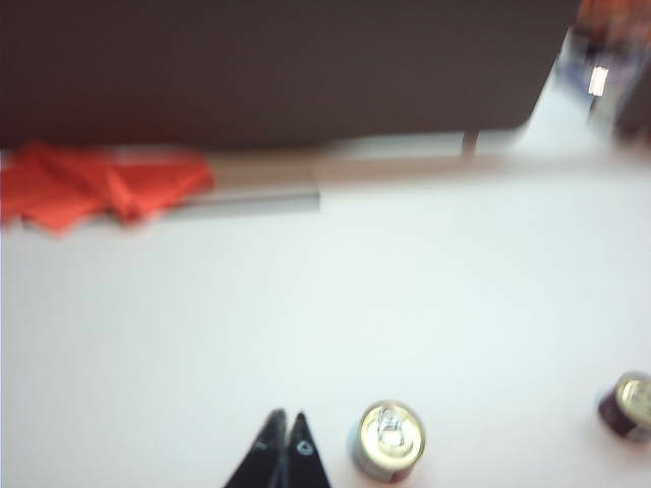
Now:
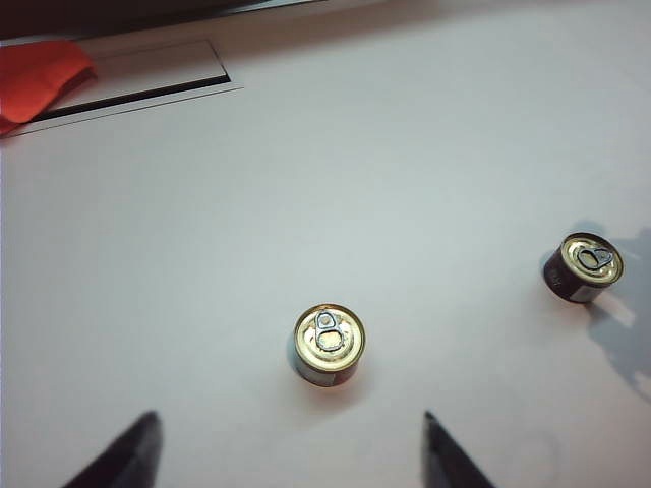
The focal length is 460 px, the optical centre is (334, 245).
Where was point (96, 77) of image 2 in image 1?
[213, 183]
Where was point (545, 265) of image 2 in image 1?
[601, 399]
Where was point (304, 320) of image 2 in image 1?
[370, 413]
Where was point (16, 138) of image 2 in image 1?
[143, 223]
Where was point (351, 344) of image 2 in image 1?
[411, 443]
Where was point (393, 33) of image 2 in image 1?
[463, 173]
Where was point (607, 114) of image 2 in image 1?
out of view
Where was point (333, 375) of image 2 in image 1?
[391, 472]
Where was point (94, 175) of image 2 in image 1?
[201, 261]
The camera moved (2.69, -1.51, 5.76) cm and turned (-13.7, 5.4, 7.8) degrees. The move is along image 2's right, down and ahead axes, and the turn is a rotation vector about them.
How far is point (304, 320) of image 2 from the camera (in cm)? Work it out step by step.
In image 1: (370, 413)
Lens distortion: small
With the camera's turn undone = (370, 413) rotated by (13.7, -5.4, -7.8) degrees = (340, 293)
Parallax in x = 340 − 304 = 36 px
Pixels from centre = 340 − 334 = 6 px
Depth = (focal length × move right − pixels from centre × move ahead) ÷ parallax = (460 × 2.69 − 6 × 5.76) ÷ 36 = (1237.4 − 34.56) ÷ 36 = 1202.84 ÷ 36 = 33.4 cm
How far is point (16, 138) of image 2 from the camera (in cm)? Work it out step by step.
In image 1: (143, 223)
Lens distortion: small
With the camera's turn undone = (143, 223) rotated by (13.7, -5.4, -7.8) degrees = (73, 138)
Parallax in x = 73 − 16 = 57 px
Pixels from centre = 73 − 334 = -261 px
Depth = (focal length × move right − pixels from centre × move ahead) ÷ parallax = (460 × 2.69 − (-261) × 5.76) ÷ 57 = (1237.4 − (-1503.36)) ÷ 57 = 2740.76 ÷ 57 = 48.1 cm
